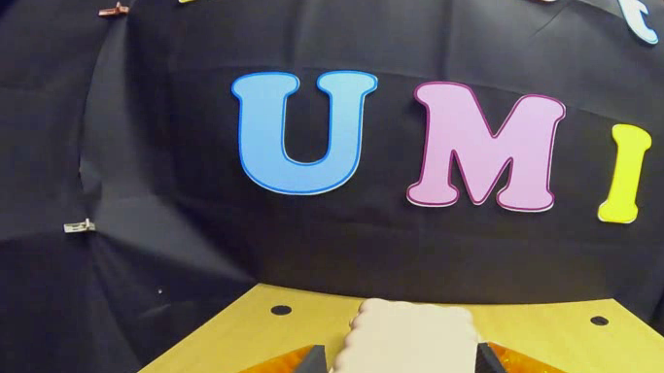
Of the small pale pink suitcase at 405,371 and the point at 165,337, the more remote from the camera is the point at 165,337.
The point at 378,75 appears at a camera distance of 675 millimetres.
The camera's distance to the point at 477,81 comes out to 627 millimetres.
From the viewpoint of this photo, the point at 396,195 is 722 millimetres away.
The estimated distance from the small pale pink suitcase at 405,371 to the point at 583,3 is 1070 millimetres.
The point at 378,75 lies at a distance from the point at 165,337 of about 926 millimetres.
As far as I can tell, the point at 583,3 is 500 millimetres from the camera.
